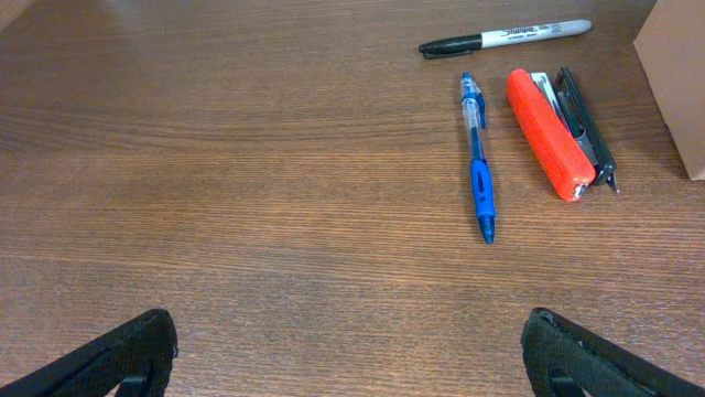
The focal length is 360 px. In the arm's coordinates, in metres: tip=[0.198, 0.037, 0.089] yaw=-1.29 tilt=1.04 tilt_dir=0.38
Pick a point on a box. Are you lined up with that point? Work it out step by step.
Box: pixel (669, 43)
Where the gripper would land if lowered vertically: (383, 376)
Offset right in the image ≈ 0.199 m
Offset up in the image ≈ 0.192 m
Image right, in the arm's axes = (cos(yaw), sin(yaw)) = (cos(-1.29), sin(-1.29)) = (0.277, -0.961)
Image up, in the arm's axes = (-sin(yaw), cos(yaw)) = (0.961, 0.277)
Move = offset right × image right + offset up × image up = 0.199 × (0.277, -0.961) + 0.192 × (0.961, 0.277) = (0.240, -0.138) m
Goal = tip + move = (0.198, 0.037) + (0.240, -0.138) = (0.438, -0.101) m
Distance to move = √(0.240² + (-0.138)²) = 0.277 m
Lined up (within 0.02 m)? 0.277 ≥ 0.02, so no
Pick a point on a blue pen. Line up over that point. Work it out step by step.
Blue pen: pixel (474, 99)
Where the gripper would land if lowered vertically: (383, 376)
Offset right in the image ≈ 0.073 m
Offset up in the image ≈ 0.179 m
Image right, in the arm's axes = (cos(yaw), sin(yaw)) = (cos(-1.29), sin(-1.29)) = (0.277, -0.961)
Image up, in the arm's axes = (-sin(yaw), cos(yaw)) = (0.961, 0.277)
Move = offset right × image right + offset up × image up = 0.073 × (0.277, -0.961) + 0.179 × (0.961, 0.277) = (0.192, -0.021) m
Goal = tip + move = (0.198, 0.037) + (0.192, -0.021) = (0.390, 0.016) m
Distance to move = √(0.192² + (-0.021)²) = 0.193 m
Lined up before moving (within 0.02 m)? 0.193 ≥ 0.02, so no
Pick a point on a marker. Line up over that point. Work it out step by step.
Marker: pixel (458, 45)
Where the gripper would land if lowered vertically: (383, 376)
Offset right in the image ≈ 0.073 m
Offset up in the image ≈ 0.244 m
Image right, in the arm's axes = (cos(yaw), sin(yaw)) = (cos(-1.29), sin(-1.29)) = (0.277, -0.961)
Image up, in the arm's axes = (-sin(yaw), cos(yaw)) = (0.961, 0.277)
Move = offset right × image right + offset up × image up = 0.073 × (0.277, -0.961) + 0.244 × (0.961, 0.277) = (0.255, -0.003) m
Goal = tip + move = (0.198, 0.037) + (0.255, -0.003) = (0.453, 0.034) m
Distance to move = √(0.255² + (-0.003)²) = 0.255 m
Lined up before moving (within 0.02 m)? 0.255 ≥ 0.02, so no
